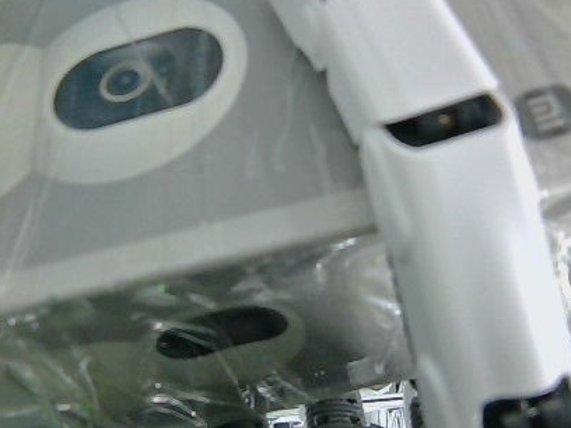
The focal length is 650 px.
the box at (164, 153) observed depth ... 10.1 cm
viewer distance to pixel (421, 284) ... 8.0 cm
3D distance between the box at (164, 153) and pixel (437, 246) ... 4.5 cm
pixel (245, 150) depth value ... 9.8 cm
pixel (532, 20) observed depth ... 9.9 cm
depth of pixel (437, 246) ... 7.8 cm
